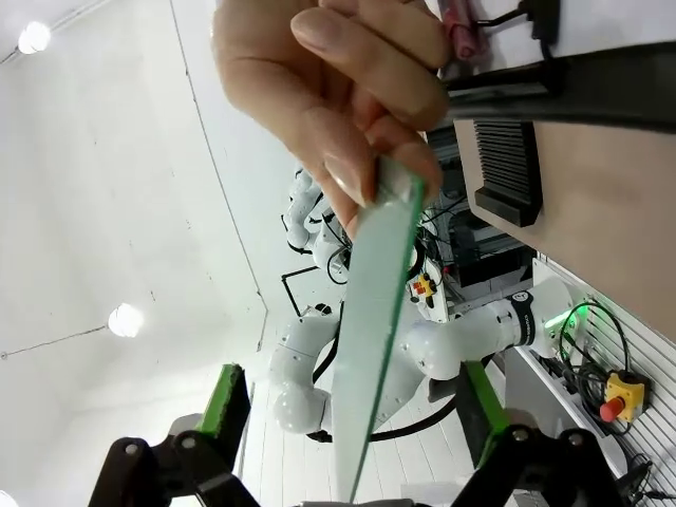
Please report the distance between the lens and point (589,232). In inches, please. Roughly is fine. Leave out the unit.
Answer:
18
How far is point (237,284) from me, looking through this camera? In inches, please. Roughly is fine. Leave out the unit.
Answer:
216
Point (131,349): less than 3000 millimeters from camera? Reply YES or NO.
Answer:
NO
